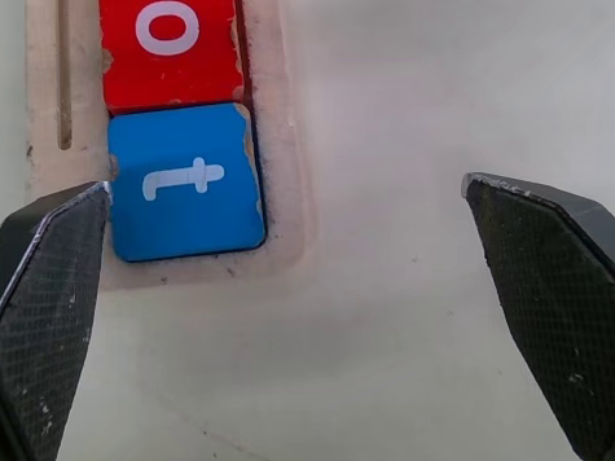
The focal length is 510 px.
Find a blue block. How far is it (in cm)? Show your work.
Pixel: (185, 187)
Edges: (175, 110), (191, 254)
Size in the image = sqrt((191 - 175)^2 + (254 - 110)^2) = 145 px
Physical size: about 3.1 cm
Distance = focal length * physical size / size in the image = 510 * 3.1 / 145 = 10.9 cm
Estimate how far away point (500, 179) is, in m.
0.093
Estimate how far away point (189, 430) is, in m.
0.104
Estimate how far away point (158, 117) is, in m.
0.111
